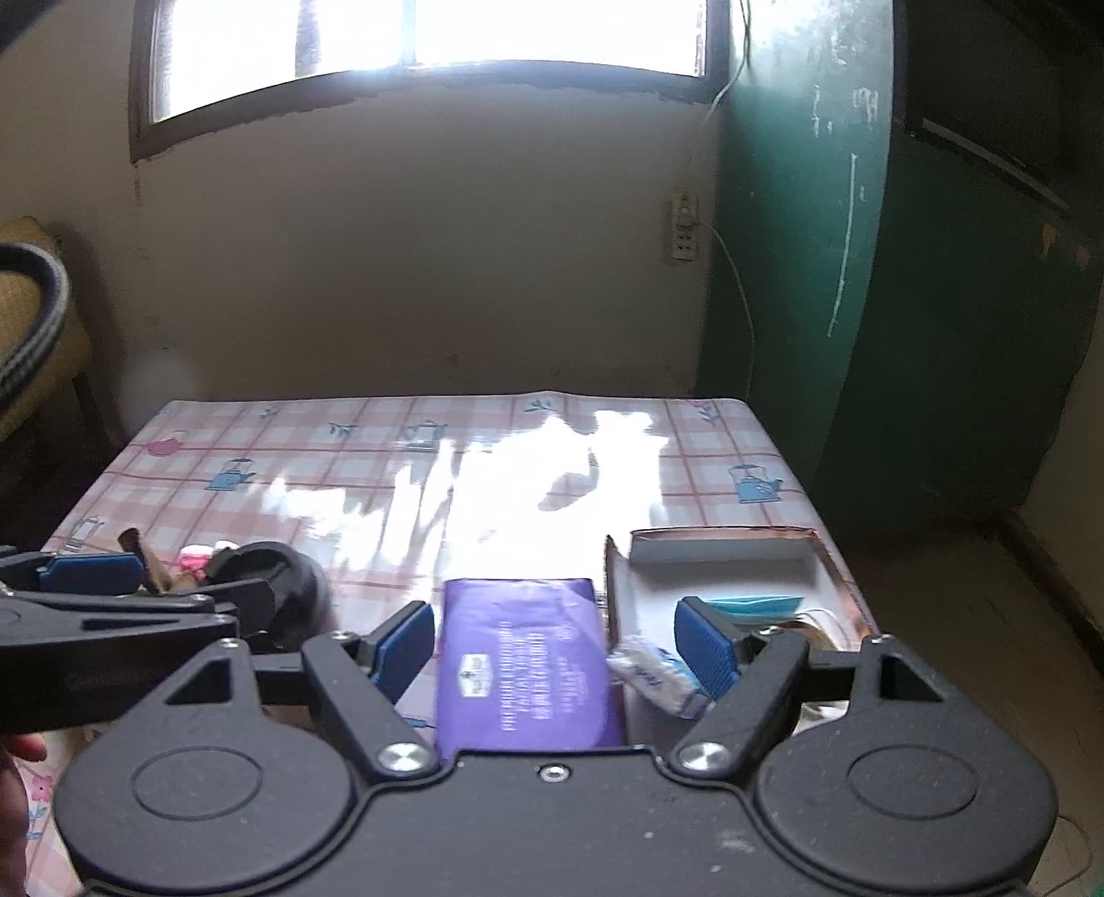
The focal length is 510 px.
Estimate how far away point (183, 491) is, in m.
0.448
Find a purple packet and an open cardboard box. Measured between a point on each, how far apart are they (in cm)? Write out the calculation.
Purple packet: at (528, 663), depth ≈ 24.5 cm
Open cardboard box: at (725, 551), depth ≈ 38.7 cm
Gap across the image ≈ 15.1 cm
Depth gap = 38.7 - 24.5 = 14.2 cm
Straight-line distance = √(gap across the image² + depth gap²) = √(15.1² + 14.2²) = 20.7 cm
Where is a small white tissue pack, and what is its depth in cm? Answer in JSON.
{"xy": [653, 681], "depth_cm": 24.2}
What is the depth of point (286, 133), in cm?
75.6
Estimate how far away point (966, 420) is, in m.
0.695
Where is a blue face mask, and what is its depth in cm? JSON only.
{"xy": [755, 606], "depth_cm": 32.3}
